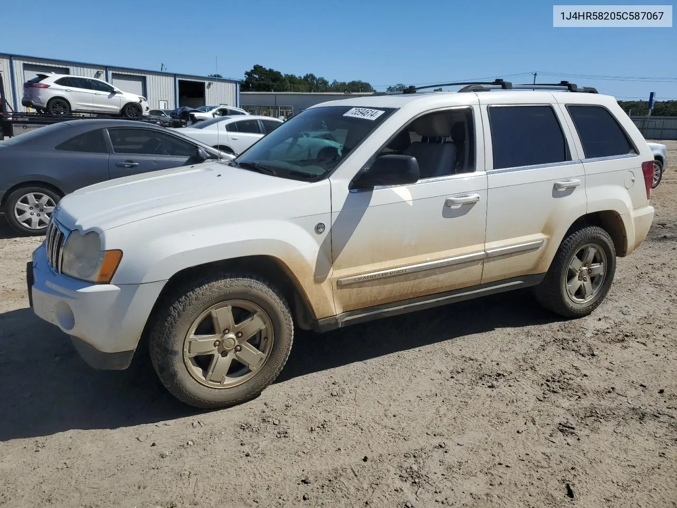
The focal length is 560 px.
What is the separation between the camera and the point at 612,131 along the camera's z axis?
492 centimetres

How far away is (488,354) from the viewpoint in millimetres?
4293

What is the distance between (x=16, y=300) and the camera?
5.11 meters

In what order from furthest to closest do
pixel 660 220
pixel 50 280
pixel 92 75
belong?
pixel 92 75, pixel 660 220, pixel 50 280

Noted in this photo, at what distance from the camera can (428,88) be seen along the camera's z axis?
5031 mm

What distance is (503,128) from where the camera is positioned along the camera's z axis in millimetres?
4293

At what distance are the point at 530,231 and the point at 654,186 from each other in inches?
388

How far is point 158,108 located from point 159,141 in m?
32.9

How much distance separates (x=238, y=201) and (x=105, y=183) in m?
1.39

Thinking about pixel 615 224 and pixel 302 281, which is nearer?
pixel 302 281

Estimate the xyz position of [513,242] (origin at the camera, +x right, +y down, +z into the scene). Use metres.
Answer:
(1.34, -0.09, 4.29)

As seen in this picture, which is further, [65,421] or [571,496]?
[65,421]

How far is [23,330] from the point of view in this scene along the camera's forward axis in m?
4.46

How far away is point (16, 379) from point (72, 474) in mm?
1238

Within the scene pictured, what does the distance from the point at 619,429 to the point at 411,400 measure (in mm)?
1223

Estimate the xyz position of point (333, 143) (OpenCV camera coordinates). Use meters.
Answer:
(-0.04, -0.79, 3.98)

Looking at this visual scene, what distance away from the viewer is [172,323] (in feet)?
10.3

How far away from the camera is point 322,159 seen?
3.83 metres

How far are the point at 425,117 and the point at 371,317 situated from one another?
1489mm

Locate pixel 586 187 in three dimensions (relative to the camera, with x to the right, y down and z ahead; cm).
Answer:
(204, -55, 462)

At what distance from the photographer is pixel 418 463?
9.67 ft

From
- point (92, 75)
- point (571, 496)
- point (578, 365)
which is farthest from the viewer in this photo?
point (92, 75)

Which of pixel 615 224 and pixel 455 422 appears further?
pixel 615 224
